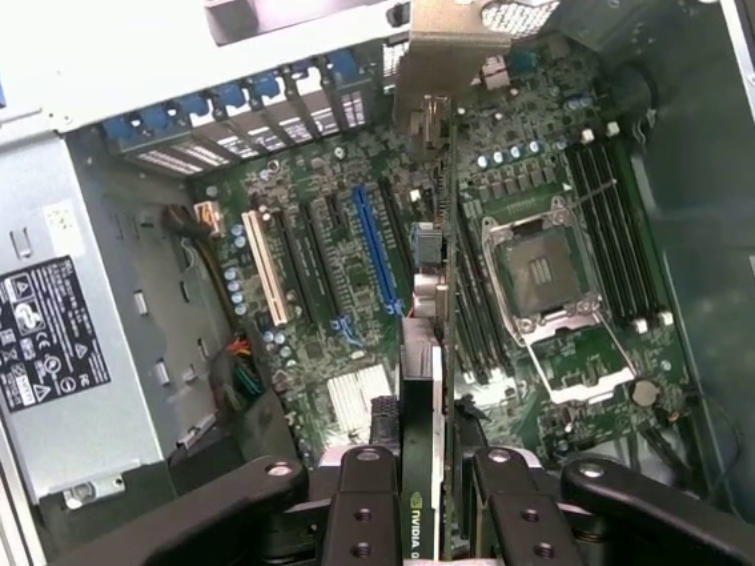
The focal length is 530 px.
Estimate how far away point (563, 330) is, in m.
0.395
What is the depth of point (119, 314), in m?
0.250
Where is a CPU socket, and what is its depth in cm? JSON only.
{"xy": [535, 256], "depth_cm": 39.9}
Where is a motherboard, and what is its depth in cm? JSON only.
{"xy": [570, 358], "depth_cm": 40.3}
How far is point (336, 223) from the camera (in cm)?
38.8
